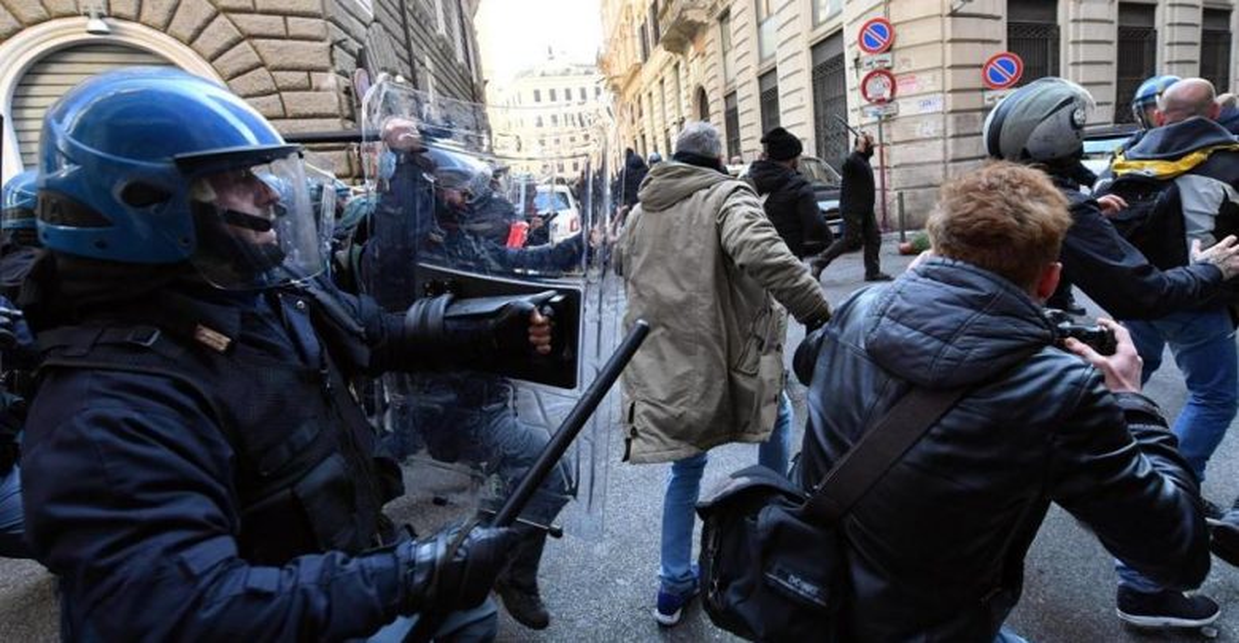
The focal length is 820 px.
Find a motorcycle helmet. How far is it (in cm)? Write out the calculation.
Location: (1039, 123)
Endpoints: (985, 143), (1093, 102)
Size in pixels = √((1093 - 985)² + (143 - 102)²) = 116 px
True size ≈ 28.4 cm
Depth = focal length · true size / size in pixels = 820 · 28.4 / 116 = 200.8 cm
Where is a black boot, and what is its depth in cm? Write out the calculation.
Location: (524, 585)
Endpoints: (524, 626), (529, 532)
Size in pixels = √((529 - 524)² + (626 - 532)²) = 94 px
True size ≈ 25.0 cm
Depth = focal length · true size / size in pixels = 820 · 25.0 / 94 = 218.1 cm
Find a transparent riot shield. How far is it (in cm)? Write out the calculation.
Location: (486, 256)
Endpoints: (467, 103), (528, 523)
Size in pixels = √((528 - 467)² + (523 - 103)²) = 424 px
True size ≈ 87.9 cm
Depth = focal length · true size / size in pixels = 820 · 87.9 / 424 = 170.0 cm
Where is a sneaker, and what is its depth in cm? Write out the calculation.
Location: (1165, 608)
Endpoints: (1119, 605), (1220, 612)
Size in pixels = √((1220 - 1119)² + (612 - 605)²) = 101 px
True size ≈ 24.5 cm
Depth = focal length · true size / size in pixels = 820 · 24.5 / 101 = 198.9 cm
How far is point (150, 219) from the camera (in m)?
1.091
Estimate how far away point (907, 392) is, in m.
1.217
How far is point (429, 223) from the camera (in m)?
1.654
